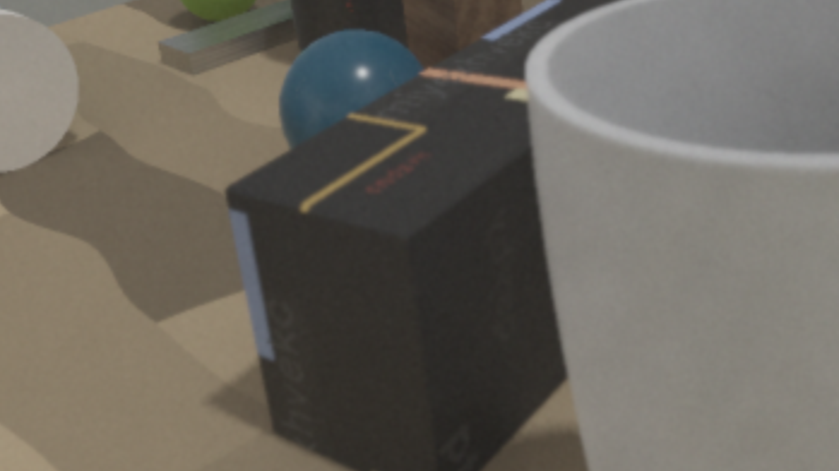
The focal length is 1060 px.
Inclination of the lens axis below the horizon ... 29 degrees
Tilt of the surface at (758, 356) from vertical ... 3 degrees
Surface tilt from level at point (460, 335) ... 90 degrees
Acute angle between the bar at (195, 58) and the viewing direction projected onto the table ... 53 degrees
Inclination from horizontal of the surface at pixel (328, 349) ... 90 degrees
